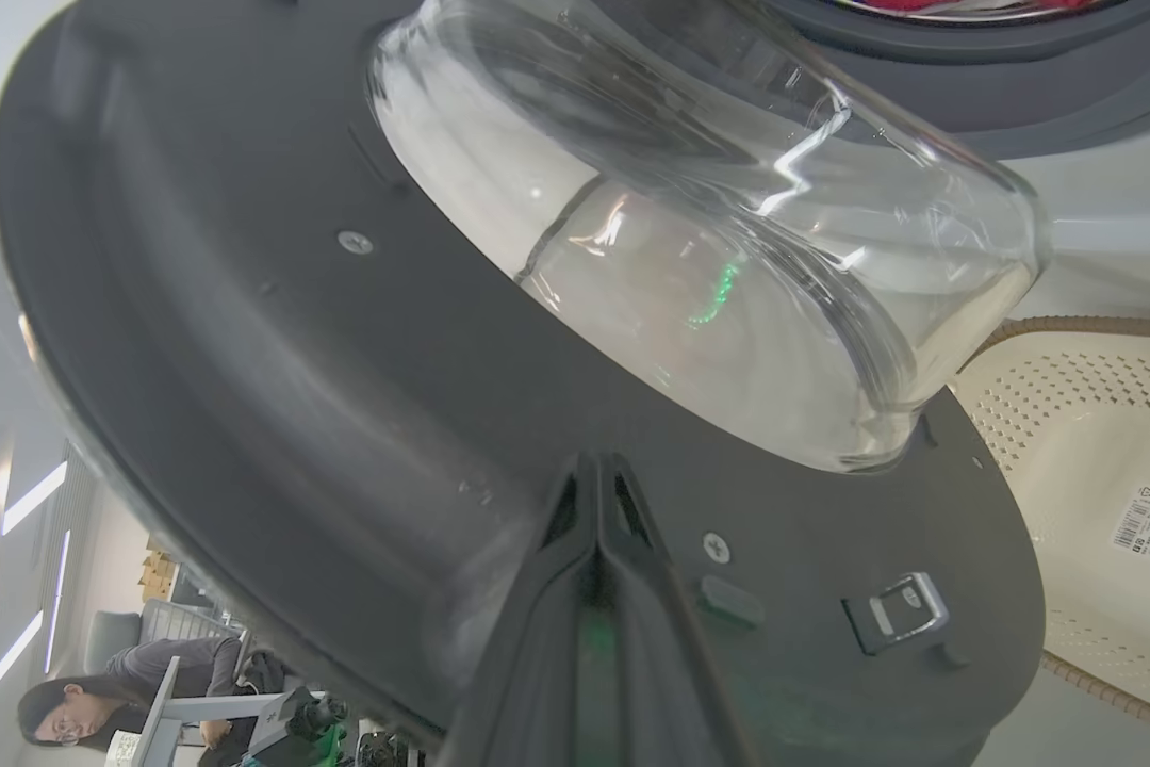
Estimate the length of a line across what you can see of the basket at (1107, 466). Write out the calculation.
Physical size ~ 26.2 cm
Edge pixels: (1107, 320), (1107, 702)
Size in the image = 702 - 320 = 382 px
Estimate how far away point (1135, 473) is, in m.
0.434
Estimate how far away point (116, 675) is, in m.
1.336
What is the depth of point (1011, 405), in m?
0.423
